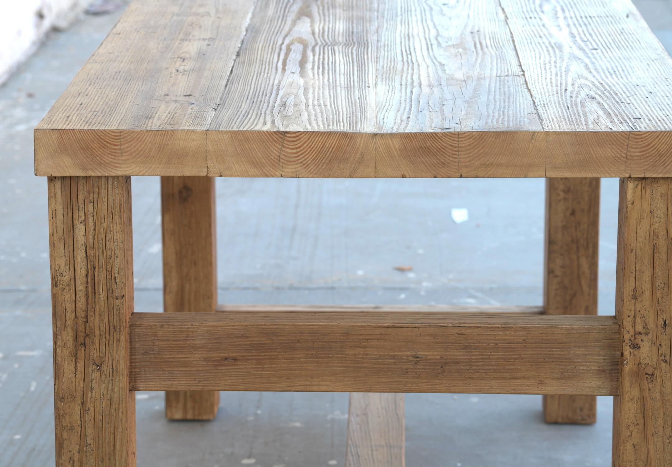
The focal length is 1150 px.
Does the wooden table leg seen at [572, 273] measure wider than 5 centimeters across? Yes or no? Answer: yes
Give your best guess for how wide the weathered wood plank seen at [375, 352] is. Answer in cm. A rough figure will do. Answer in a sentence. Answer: To fit around the weathered wood plank seen at [375, 352], the fingers should spread 11 centimeters.
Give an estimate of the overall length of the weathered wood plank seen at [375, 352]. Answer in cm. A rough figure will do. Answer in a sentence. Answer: The object referred to as the weathered wood plank seen at [375, 352] is roughly 67 centimeters long.
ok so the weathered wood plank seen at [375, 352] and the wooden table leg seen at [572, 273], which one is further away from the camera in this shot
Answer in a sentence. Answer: When the weathered wood plank seen at [375, 352] and the wooden table leg seen at [572, 273] are compared by camera distance, the farther is the wooden table leg.
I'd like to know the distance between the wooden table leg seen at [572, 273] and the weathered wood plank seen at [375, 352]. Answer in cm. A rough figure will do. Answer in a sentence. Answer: The wooden table leg seen at [572, 273] and the weathered wood plank seen at [375, 352] sit about 77 centimeters from each other.
